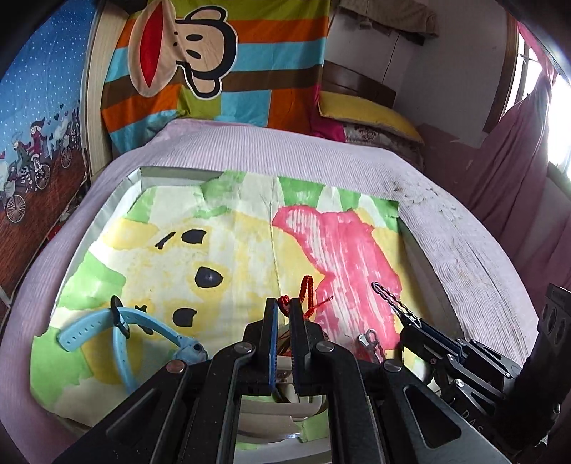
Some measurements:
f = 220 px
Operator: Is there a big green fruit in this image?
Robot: No.
